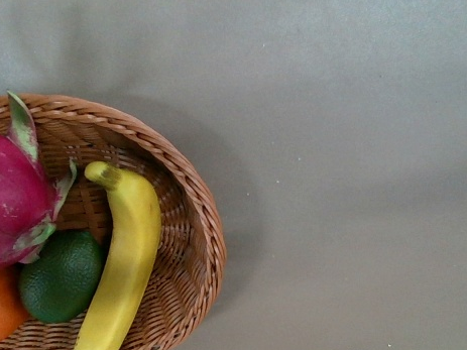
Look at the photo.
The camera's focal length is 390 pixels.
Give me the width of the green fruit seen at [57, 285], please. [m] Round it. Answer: I'd say 0.06 meters.
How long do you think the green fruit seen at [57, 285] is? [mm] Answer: around 81 millimeters
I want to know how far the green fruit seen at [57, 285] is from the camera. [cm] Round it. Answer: Around 32 centimeters.
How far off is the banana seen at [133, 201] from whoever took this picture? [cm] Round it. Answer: 31 centimeters or so.
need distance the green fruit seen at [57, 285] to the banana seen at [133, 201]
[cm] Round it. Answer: Approximately 10 centimeters.
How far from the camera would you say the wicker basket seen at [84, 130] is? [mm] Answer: Roughly 312 millimeters from the viewpoint.
